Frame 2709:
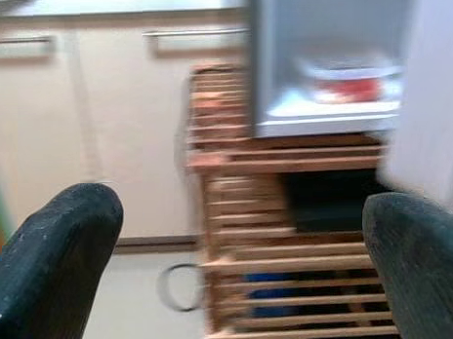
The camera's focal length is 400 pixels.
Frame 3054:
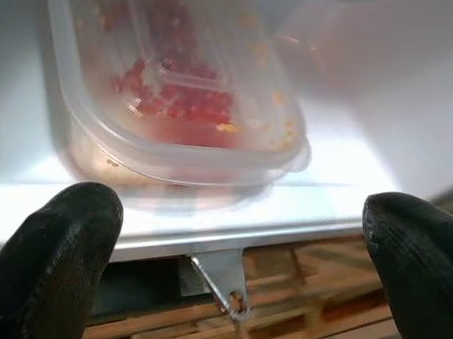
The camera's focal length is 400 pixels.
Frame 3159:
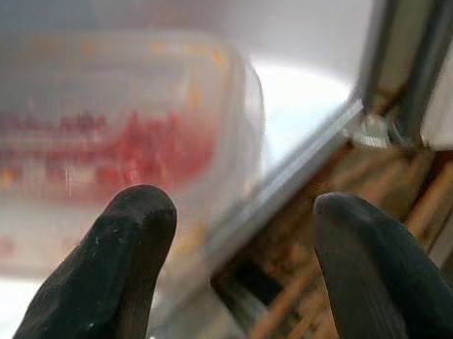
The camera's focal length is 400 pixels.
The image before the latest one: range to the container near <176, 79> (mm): 209
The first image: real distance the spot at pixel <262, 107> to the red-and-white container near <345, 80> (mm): 150
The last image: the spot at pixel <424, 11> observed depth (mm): 213
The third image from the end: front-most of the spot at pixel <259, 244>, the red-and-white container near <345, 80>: red-and-white container near <345, 80>
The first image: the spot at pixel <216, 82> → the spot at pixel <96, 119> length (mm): 352
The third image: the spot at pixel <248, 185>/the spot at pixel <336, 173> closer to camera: spot at pixel <248, 185>
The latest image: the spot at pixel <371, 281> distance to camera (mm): 71
